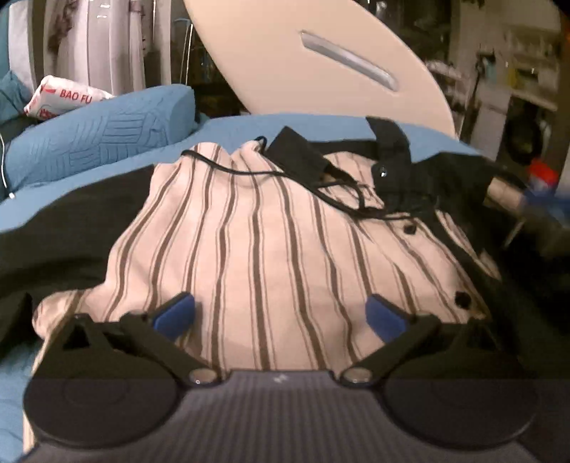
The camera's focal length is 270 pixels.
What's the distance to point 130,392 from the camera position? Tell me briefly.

1.9 inches.

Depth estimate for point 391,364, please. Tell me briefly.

Estimated at 2.5 inches.

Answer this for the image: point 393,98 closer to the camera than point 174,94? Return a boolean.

False

